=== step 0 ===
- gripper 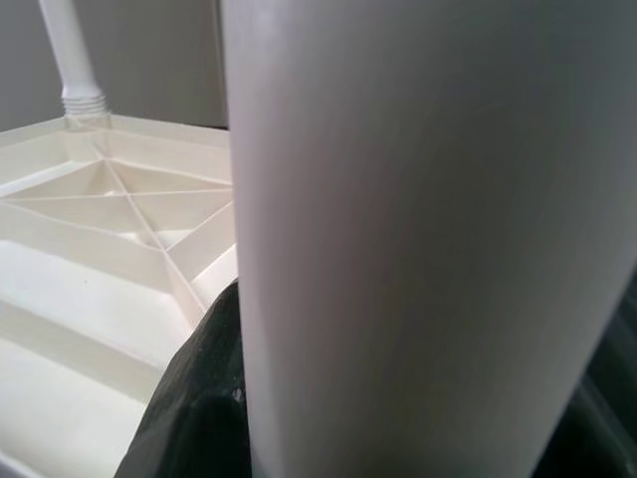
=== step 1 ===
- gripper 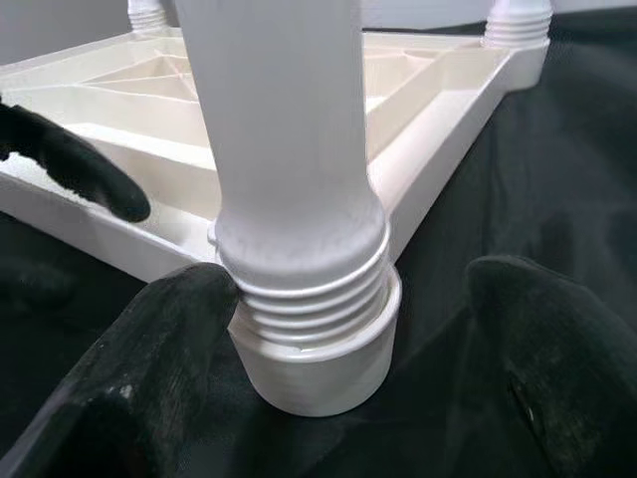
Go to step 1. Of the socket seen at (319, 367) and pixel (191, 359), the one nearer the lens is pixel (191, 359).
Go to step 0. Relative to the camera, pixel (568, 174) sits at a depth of 4.7 centimetres.
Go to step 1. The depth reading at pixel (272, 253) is 8.8 centimetres.
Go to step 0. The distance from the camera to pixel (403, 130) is 4.5 centimetres.
